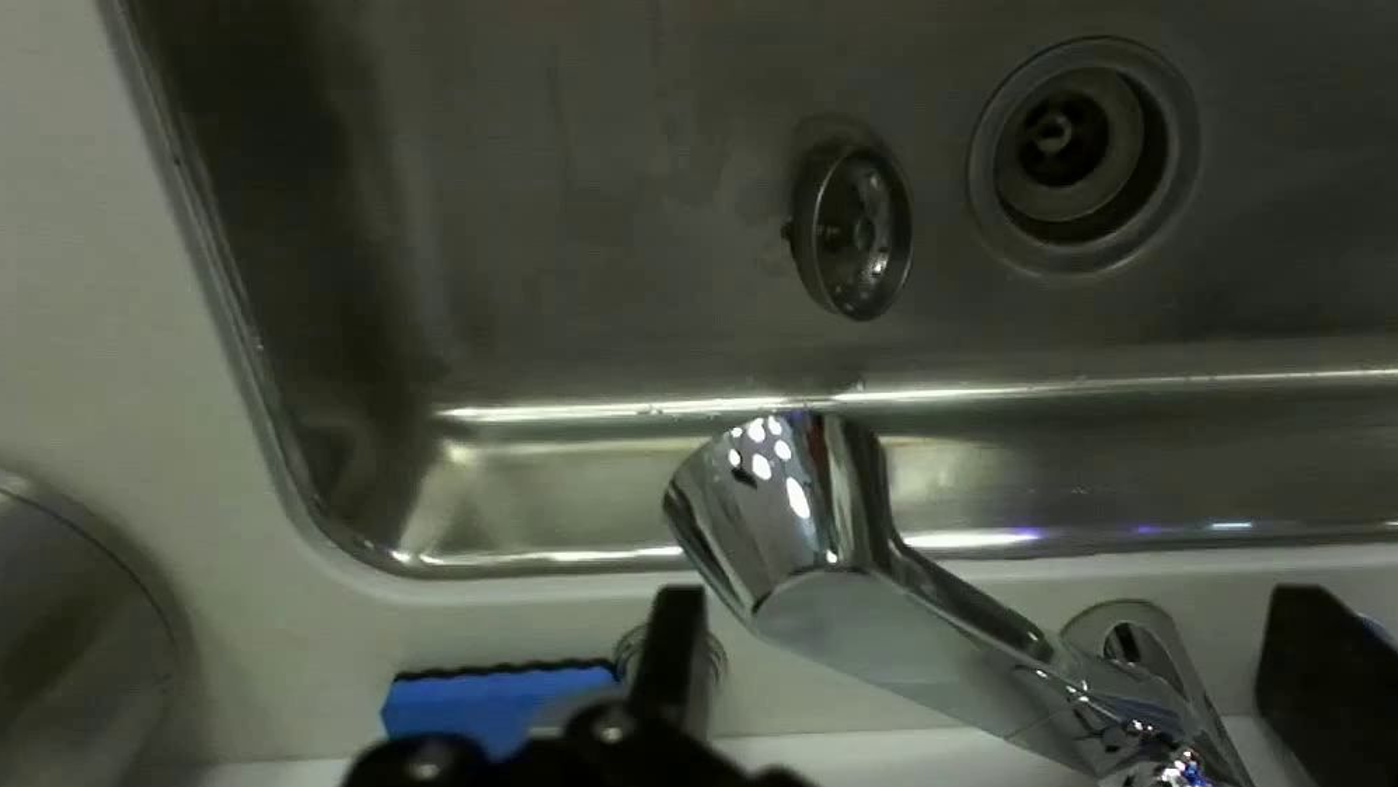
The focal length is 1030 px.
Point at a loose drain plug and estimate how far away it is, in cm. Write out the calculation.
Pixel: (853, 230)
Edges: (833, 311), (867, 143)
Size in the image = sqrt((867 - 833)^2 + (311 - 143)^2) = 171 px
Real size: about 8.2 cm
Depth = focal length * real size / size in the image = 1030 * 8.2 / 171 = 49.4 cm
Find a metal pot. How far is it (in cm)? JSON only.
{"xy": [10, 658], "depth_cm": 40.8}
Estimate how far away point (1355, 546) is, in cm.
47.1
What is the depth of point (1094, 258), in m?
0.532
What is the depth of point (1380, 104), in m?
0.493
